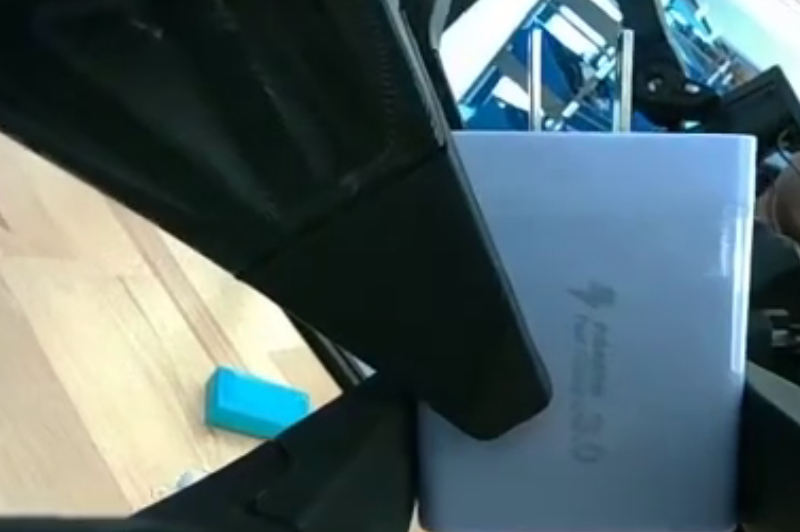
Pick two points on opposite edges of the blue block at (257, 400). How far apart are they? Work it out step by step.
Actual span ~ 3.4 cm
Opposite edges: (247, 433), (264, 380)
Apparent span = sqrt((264 - 247)**2 + (433 - 380)**2) = 56 px
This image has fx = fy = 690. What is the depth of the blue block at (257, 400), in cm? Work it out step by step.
Distance = focal length * actual span / apparent span = 690 * 3.4 / 56 = 41.9 cm
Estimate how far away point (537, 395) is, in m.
0.10
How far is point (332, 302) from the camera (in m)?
0.08
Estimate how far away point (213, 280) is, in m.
0.50
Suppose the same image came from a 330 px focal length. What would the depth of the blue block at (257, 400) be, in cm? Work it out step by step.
Distance = focal length * actual span / apparent span = 330 * 3.4 / 56 = 20.0 cm
